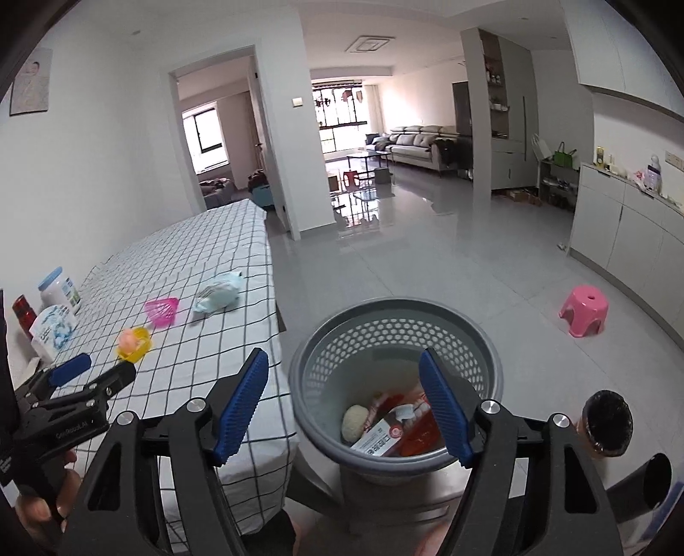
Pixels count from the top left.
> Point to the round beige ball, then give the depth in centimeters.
(356, 421), 44.2 centimetres
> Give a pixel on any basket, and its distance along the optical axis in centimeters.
(398, 319), 41.5 centimetres
